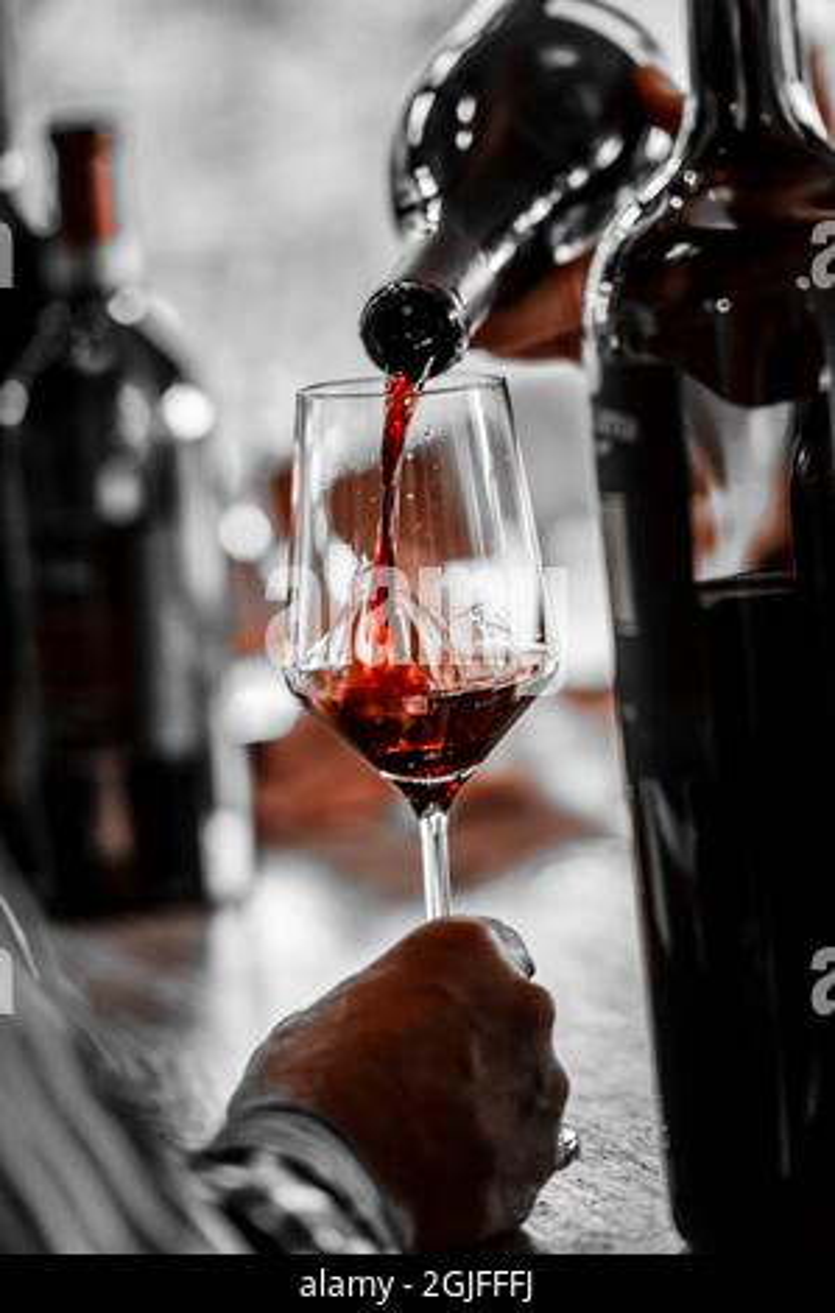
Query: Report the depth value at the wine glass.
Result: About 3.4 ft
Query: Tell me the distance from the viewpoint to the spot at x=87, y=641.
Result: About 5.0 ft
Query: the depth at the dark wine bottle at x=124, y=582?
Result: About 5.0 ft
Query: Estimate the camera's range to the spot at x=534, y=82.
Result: About 3.6 ft
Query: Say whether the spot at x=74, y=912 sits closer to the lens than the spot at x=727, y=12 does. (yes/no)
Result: No
